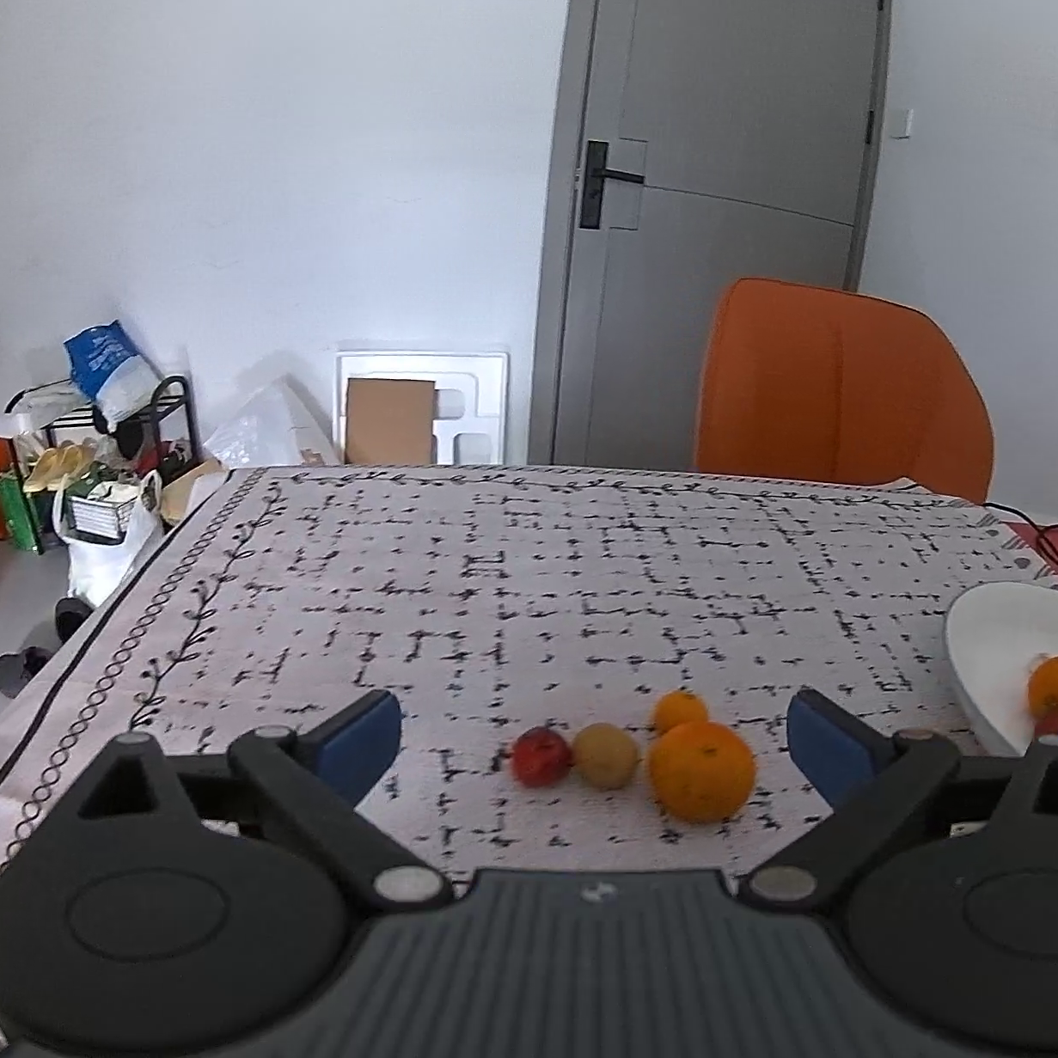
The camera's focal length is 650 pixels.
How far should the jaws open to grab the yellowish fruit at [606, 755]? Tell me briefly. Answer: I'd estimate 2.6 centimetres.
Along the viewing direction, how far away is the red fruit at [541, 756]? Tell me briefly. Answer: That's 23.2 centimetres.
Depth of the small orange from the viewer? Tell me briefly. Answer: Roughly 25.7 centimetres.
Which has the larger depth value, the tablecloth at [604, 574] or the yellowish fruit at [606, 755]? Tell me briefly. Answer: It would be the tablecloth.
